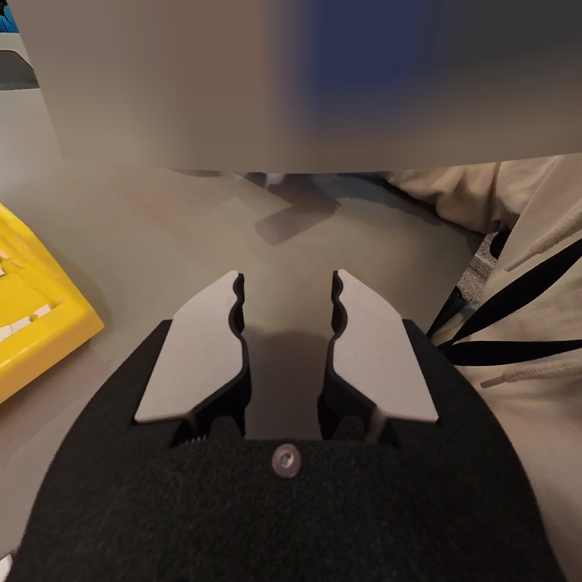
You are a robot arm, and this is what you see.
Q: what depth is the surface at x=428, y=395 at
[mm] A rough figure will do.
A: 65 millimetres
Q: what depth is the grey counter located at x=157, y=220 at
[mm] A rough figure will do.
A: 260 millimetres
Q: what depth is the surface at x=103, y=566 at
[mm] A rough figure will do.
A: 37 millimetres
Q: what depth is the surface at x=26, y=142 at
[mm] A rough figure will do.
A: 275 millimetres
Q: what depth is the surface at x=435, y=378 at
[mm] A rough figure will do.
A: 70 millimetres
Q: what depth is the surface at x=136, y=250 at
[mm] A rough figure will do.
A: 234 millimetres
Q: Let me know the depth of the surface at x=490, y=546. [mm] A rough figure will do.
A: 39 millimetres
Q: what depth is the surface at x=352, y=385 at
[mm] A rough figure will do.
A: 68 millimetres
